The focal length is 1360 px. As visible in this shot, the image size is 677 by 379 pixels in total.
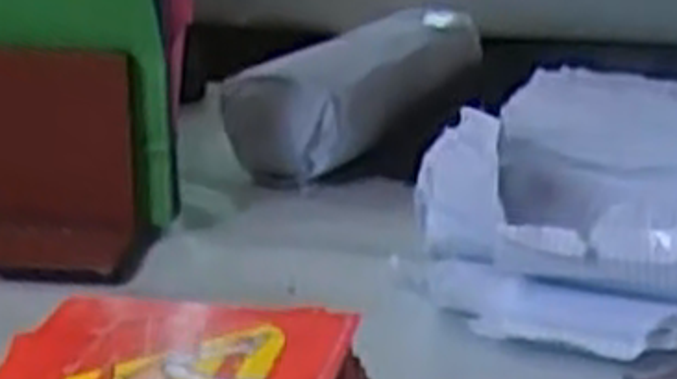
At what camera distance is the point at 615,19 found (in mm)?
2470

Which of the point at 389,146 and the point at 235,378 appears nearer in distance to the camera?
the point at 235,378

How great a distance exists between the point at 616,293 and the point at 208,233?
1.095 ft

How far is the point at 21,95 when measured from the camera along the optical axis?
94.7 cm

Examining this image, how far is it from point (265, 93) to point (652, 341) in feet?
1.273

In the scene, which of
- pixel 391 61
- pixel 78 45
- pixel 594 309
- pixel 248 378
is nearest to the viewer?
pixel 248 378

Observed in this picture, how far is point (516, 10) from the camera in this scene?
2.464m

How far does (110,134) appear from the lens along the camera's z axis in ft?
3.099

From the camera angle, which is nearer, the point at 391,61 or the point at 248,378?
the point at 248,378

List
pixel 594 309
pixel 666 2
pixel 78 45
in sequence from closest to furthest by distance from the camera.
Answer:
pixel 594 309 < pixel 78 45 < pixel 666 2

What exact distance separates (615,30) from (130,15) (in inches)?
67.50

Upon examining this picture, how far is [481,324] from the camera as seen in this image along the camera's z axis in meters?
0.815

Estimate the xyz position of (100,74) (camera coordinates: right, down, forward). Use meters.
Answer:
(-0.162, -0.078, 0.937)

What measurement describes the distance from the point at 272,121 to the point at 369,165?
0.103m

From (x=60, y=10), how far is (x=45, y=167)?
0.114 m

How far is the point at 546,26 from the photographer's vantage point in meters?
2.485

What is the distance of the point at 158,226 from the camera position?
0.978 metres

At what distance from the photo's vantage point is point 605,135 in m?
0.970

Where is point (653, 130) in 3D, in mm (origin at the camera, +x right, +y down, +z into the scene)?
(221, -41, 951)

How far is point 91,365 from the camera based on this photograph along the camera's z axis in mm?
592

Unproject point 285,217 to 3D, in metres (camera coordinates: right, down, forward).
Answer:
(-0.040, 0.021, 1.036)

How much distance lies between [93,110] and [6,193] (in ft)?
0.293

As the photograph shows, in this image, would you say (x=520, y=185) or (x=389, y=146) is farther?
(x=389, y=146)
